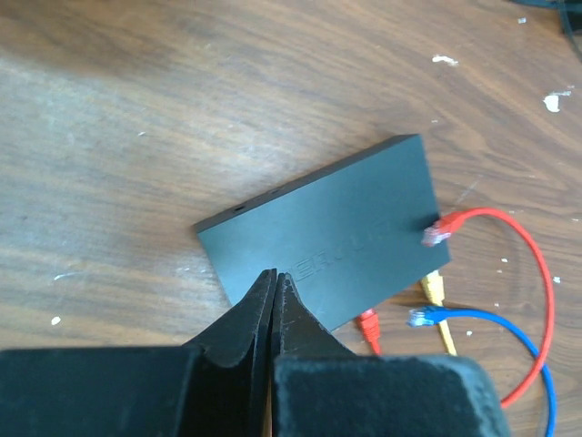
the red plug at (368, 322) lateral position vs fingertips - 0.061 m to the right
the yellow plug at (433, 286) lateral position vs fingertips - 0.115 m to the right
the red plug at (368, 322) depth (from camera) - 0.258 m
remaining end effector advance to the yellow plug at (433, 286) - 0.064 m
